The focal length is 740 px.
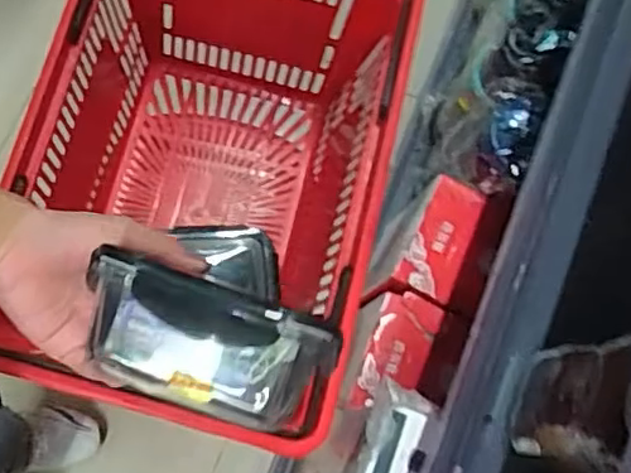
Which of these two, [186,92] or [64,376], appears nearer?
[64,376]

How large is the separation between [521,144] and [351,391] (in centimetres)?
37.2

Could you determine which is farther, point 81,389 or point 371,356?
point 371,356

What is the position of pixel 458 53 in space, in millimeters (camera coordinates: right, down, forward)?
(232, -303, 1278)

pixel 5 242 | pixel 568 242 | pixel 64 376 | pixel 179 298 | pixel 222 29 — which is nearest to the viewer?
pixel 179 298

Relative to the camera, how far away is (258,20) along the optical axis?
2.651ft

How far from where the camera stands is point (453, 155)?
1.072m

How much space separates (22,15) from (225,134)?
0.742m

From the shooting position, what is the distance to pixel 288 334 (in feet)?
1.161

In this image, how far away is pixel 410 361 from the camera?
3.296ft

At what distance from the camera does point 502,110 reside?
965 mm

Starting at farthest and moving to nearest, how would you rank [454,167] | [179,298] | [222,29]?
[454,167], [222,29], [179,298]

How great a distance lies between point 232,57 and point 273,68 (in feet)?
0.163

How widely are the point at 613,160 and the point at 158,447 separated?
45.34 inches

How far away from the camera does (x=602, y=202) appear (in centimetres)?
69.7

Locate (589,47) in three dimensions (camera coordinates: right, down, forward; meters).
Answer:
(0.281, -0.198, 0.829)

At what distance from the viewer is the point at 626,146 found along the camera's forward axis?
706 millimetres

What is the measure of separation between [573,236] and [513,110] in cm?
29.3

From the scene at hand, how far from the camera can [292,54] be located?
847 mm

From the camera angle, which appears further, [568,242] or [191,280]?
[568,242]

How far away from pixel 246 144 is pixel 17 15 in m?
0.773

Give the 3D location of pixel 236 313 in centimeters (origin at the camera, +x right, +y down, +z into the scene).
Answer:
(-3.8, 3.7, 35.3)

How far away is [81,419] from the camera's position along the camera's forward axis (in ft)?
3.842
